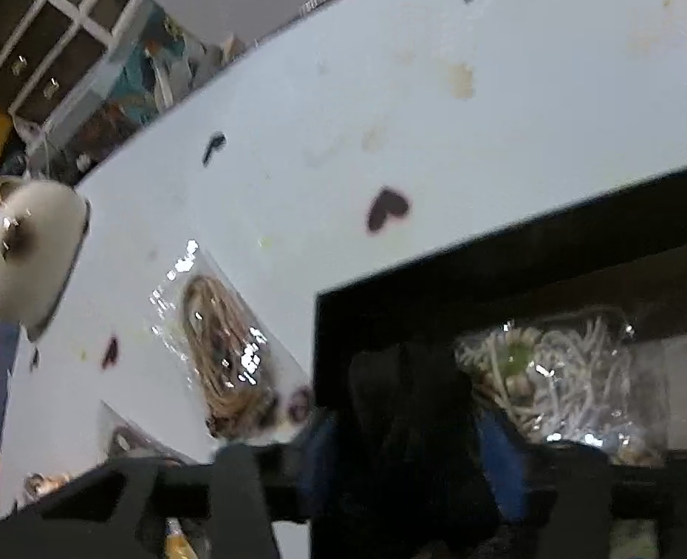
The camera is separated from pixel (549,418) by 165 mm.
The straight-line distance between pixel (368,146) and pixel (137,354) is 247 mm.
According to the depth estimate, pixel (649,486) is 72 mm from the camera.
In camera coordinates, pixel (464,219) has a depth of 261 mm.
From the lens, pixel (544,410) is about 168 mm away.
